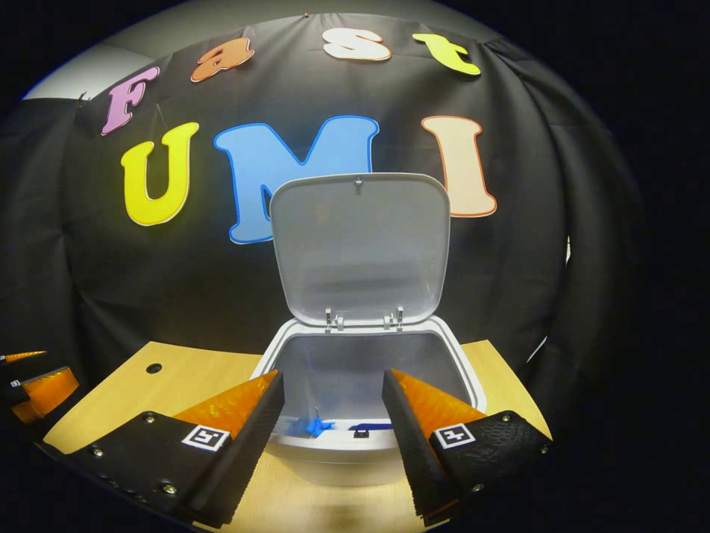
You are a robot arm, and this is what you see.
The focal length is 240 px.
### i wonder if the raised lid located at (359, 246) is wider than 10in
no

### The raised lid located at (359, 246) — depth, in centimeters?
25.7

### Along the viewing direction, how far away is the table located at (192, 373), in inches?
19.7

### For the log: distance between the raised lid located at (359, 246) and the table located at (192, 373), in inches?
23.0

